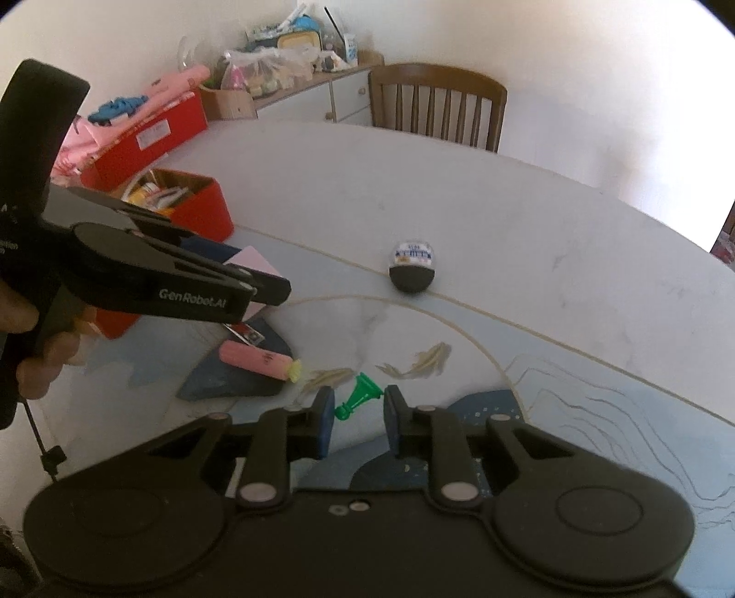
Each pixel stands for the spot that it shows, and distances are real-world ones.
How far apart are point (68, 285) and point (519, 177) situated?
0.46 metres

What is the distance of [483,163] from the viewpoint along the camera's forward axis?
15.91 inches

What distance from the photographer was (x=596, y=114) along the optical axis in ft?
2.28

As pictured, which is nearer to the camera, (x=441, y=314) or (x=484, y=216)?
(x=441, y=314)

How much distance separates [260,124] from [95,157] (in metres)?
0.34

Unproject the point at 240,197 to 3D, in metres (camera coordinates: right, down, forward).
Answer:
(-0.153, -0.148, 0.395)

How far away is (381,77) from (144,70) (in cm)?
71.5

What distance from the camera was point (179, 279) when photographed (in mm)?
116

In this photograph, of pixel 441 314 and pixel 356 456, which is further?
pixel 441 314

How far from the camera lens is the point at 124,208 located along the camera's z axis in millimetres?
166

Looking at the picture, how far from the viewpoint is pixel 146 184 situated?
351 mm

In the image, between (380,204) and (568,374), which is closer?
(568,374)

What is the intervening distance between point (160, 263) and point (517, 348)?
22.4cm

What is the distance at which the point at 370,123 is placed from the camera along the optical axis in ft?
3.40

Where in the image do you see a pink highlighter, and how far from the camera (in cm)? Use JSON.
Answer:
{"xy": [257, 361], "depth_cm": 22.0}

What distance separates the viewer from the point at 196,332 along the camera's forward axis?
0.845 feet

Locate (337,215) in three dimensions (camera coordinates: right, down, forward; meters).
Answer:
(-0.024, -0.102, 0.343)

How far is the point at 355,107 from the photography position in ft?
3.05
